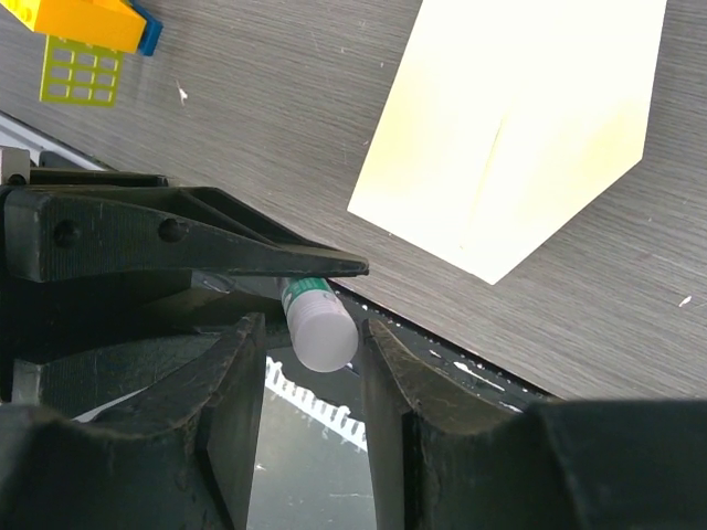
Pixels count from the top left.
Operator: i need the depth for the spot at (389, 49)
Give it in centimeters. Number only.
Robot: 34.6
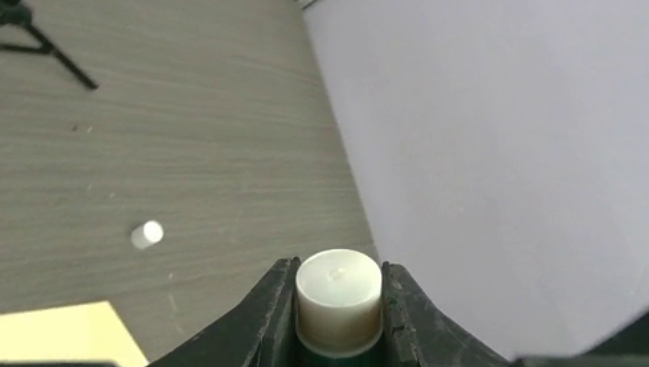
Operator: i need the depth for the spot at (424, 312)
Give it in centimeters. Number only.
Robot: 10.6
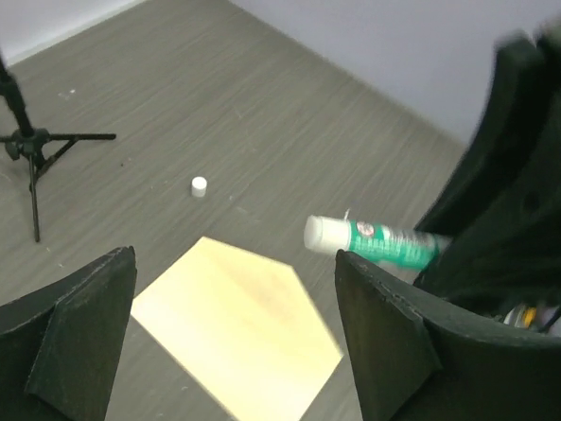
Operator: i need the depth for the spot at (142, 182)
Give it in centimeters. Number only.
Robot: 54.2
